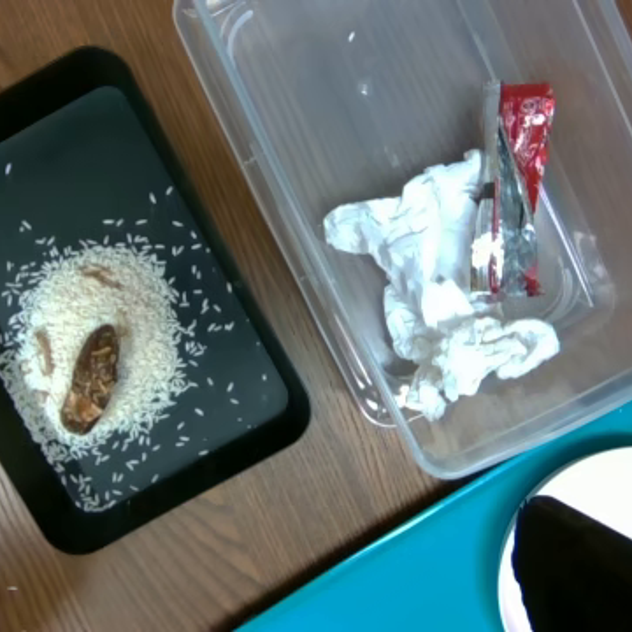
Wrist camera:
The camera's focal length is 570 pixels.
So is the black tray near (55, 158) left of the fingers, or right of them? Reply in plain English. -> Hmm, left.
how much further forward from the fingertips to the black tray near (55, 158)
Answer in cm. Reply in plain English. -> 30.6 cm from the fingertips.
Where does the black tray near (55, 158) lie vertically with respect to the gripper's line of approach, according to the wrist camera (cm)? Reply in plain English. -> The black tray near (55, 158) is 0.2 cm up.
